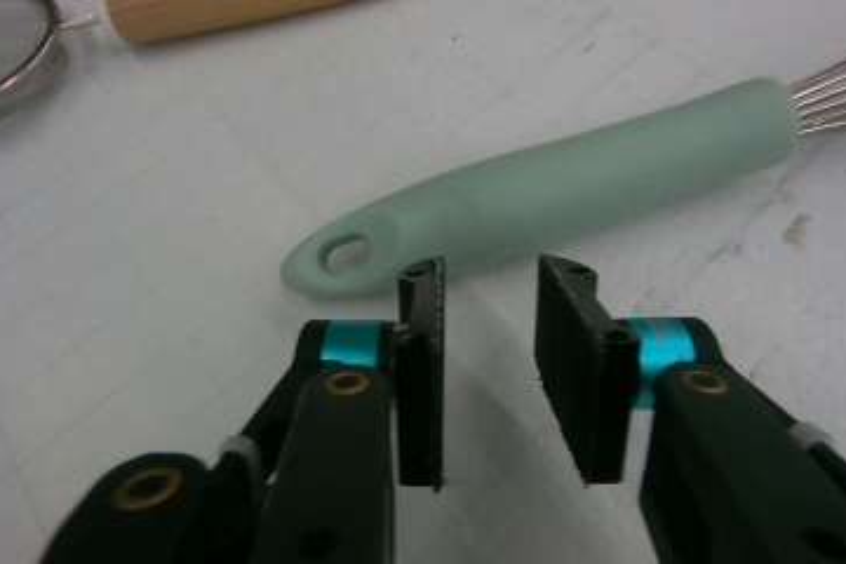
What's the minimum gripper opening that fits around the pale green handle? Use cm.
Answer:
2.3
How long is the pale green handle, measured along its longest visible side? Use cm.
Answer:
12.9
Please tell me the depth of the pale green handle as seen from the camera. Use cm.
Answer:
11.7
